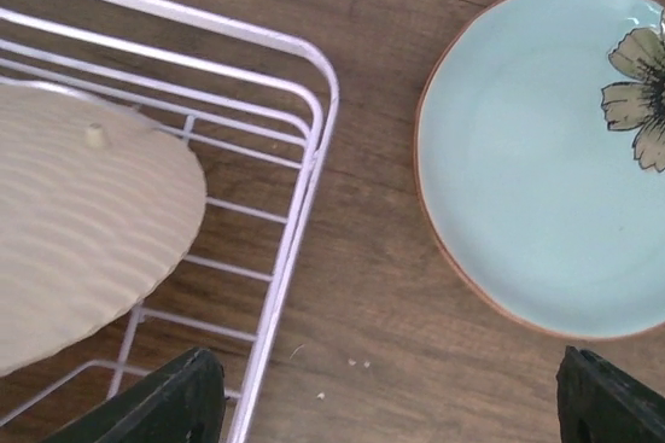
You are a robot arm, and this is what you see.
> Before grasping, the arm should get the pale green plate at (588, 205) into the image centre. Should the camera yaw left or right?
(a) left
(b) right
(b)
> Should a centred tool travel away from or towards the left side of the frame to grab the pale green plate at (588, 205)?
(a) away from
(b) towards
(a)
